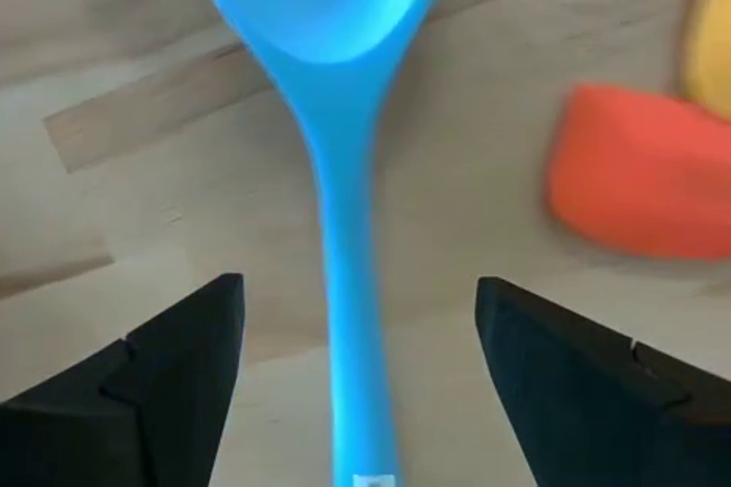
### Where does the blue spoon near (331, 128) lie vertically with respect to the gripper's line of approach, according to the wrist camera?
up by 3 centimetres

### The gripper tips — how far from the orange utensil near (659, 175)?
9 centimetres

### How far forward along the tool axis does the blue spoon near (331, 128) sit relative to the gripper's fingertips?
2 centimetres

